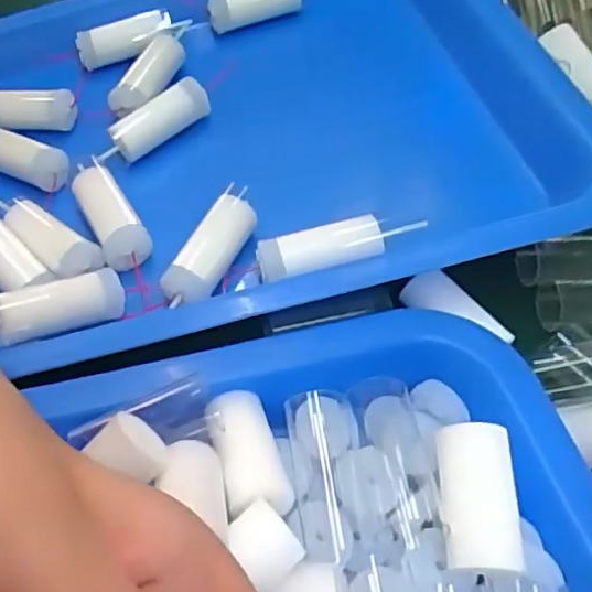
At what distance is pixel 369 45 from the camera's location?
36.1 centimetres

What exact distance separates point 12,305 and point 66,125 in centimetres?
12.6

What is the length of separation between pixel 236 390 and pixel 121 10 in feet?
0.756

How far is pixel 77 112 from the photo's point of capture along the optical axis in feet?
1.055

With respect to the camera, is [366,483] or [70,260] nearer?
[366,483]

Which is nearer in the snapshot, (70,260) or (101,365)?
(101,365)

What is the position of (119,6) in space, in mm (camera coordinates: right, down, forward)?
(-98, -160, 333)

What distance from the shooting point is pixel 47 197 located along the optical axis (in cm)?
28.8

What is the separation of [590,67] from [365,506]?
23.4cm

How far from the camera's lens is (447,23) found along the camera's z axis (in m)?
0.338

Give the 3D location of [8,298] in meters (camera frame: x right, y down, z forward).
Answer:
(-0.109, 0.001, 0.228)

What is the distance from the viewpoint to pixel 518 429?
0.235 metres

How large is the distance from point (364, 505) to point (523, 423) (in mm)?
60

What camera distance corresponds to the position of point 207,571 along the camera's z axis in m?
0.134

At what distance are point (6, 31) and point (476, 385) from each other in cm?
29.5

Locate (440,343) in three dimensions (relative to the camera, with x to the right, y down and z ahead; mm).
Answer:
(48, 16, 241)

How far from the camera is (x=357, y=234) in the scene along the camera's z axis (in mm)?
259

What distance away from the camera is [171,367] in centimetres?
22.4

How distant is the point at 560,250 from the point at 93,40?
0.821ft

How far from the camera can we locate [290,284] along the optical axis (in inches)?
9.40
